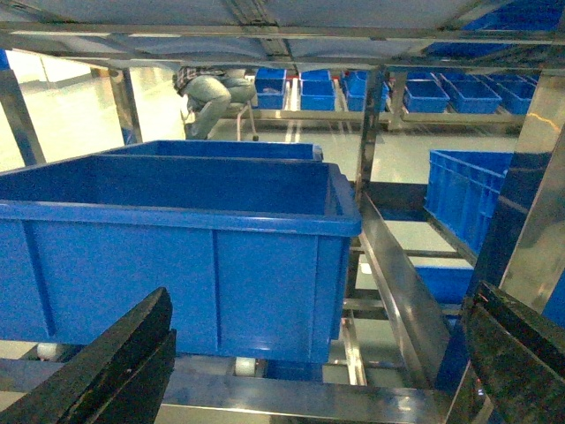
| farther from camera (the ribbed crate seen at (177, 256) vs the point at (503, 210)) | the ribbed crate seen at (177, 256) |
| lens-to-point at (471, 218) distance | 69.2 centimetres |
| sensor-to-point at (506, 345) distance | 8.6 centimetres |
